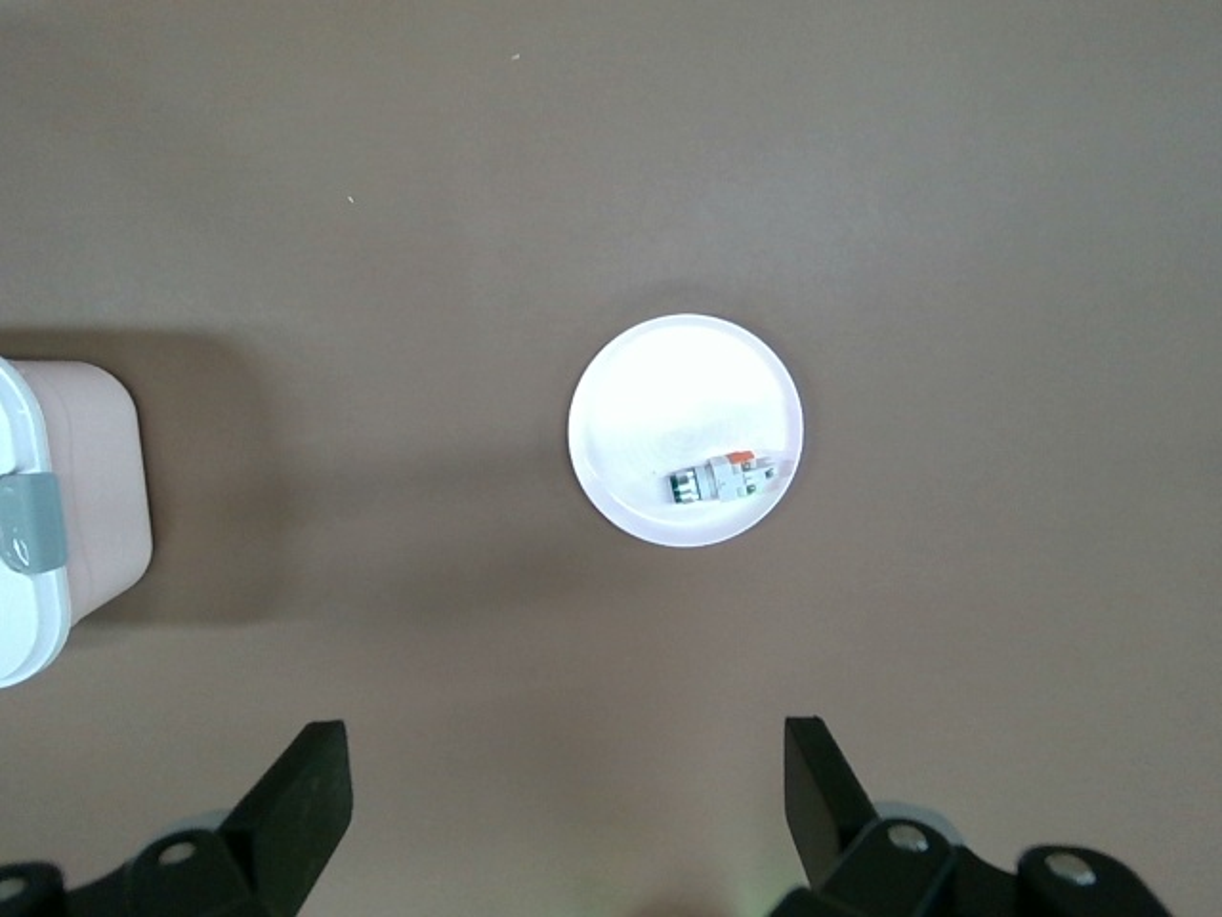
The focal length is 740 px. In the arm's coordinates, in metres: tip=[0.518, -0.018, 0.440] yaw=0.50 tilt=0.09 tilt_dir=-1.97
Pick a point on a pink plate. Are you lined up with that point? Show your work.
Pink plate: pixel (652, 390)
Where the gripper would land: (633, 443)
Error right in the picture ~ 0.015 m
Error up in the picture ~ 0.042 m
Picture right, in the arm's axes = (cos(yaw), sin(yaw)) = (cos(0.50), sin(0.50)) = (0.878, 0.479)
Picture up, in the arm's axes = (-sin(yaw), cos(yaw)) = (-0.479, 0.878)
Move = error right * picture right + error up * picture up = 0.015 * (0.878, 0.479) + 0.042 * (-0.479, 0.878) = (-0.007, 0.044) m
Goal = tip + move = (0.518, -0.018) + (-0.007, 0.044) = (0.511, 0.026) m
Length of the move = sqrt((-0.007)**2 + 0.044**2) = 0.045 m
Lined up (within 0.02 m)? 0.045 >= 0.02, so no
